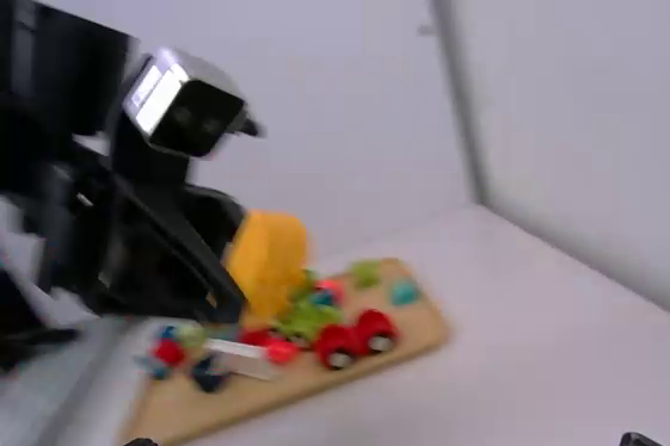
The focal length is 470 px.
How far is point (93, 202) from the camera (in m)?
0.219
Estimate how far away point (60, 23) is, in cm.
23.7
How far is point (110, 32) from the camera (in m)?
0.250
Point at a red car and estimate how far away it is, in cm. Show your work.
Position in the image: (340, 344)
Edge pixels: (316, 355), (393, 324)
Apparent size = √((393 − 316)² + (355 − 324)²) = 83 px
Real size ≈ 9.0 cm
Depth = focal length × real size ÷ apparent size = 470 × 9.0 ÷ 83 = 51.0 cm
